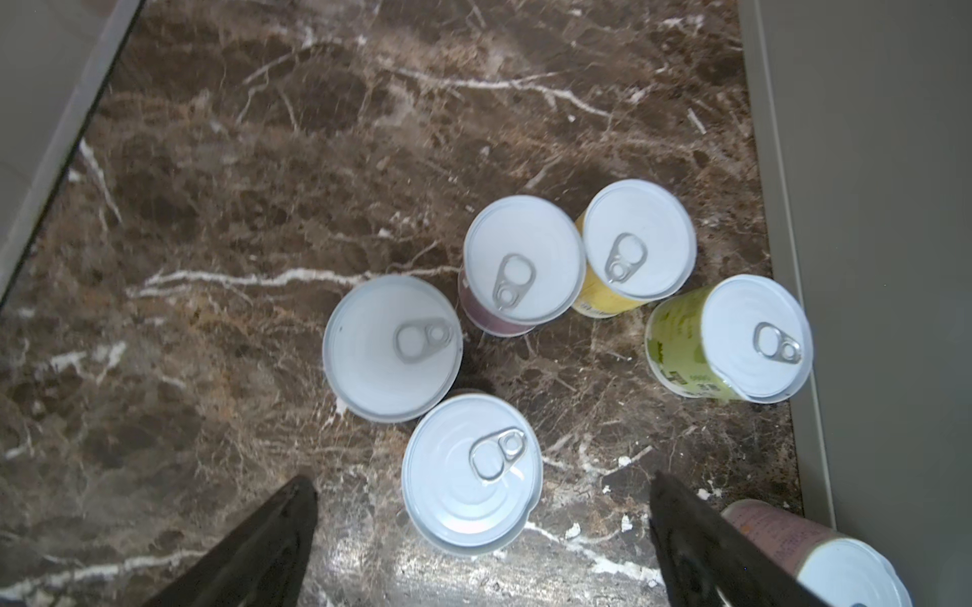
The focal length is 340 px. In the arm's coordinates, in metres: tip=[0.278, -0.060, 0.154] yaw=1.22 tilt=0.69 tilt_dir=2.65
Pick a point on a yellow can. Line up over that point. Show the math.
Yellow can: pixel (599, 300)
Going straight down, the gripper lands at: (458, 443)
Gap right in the picture ≈ 0.095 m
Gap up in the picture ≈ 0.079 m
Picture right, in the arm's axes = (cos(yaw), sin(yaw)) = (cos(1.22), sin(1.22)) = (0.344, 0.939)
Picture up, in the arm's axes = (-sin(yaw), cos(yaw)) = (-0.939, 0.344)
Move = gap right × picture right + gap up × picture up = 0.095 × (0.344, 0.939) + 0.079 × (-0.939, 0.344) = (-0.042, 0.116) m
Target = tip + move = (0.278, -0.060) + (-0.042, 0.116) = (0.236, 0.056) m
Distance to move = √((-0.042)² + 0.116²) = 0.123 m
Lined up before the move (within 0.02 m)? 0.123 ≥ 0.02, so no
